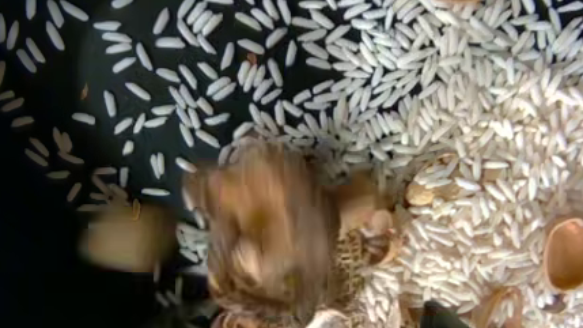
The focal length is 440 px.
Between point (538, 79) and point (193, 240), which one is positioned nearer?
point (538, 79)

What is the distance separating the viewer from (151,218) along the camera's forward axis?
12.6 cm

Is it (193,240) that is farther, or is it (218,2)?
(193,240)

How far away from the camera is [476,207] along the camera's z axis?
0.359ft

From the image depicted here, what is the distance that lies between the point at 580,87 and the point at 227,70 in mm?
89

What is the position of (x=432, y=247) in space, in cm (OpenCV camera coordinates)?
(3.7, 2.1, 11.3)

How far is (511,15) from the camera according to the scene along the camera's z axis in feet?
0.343

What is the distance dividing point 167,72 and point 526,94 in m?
0.090

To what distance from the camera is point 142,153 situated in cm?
11.9

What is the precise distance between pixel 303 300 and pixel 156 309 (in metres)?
0.054

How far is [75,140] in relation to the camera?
119mm

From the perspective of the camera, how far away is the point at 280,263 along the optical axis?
0.330ft

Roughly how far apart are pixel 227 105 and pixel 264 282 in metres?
0.045

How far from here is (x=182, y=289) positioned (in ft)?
0.437

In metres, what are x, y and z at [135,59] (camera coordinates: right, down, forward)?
(-0.039, -0.026, 0.111)

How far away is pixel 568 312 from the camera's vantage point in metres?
0.126

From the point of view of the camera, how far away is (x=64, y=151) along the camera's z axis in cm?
12.0

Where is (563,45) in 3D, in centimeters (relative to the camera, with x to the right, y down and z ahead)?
(6.7, -2.9, 10.6)

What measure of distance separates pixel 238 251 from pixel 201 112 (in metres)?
0.038

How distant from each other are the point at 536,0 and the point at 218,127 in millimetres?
84
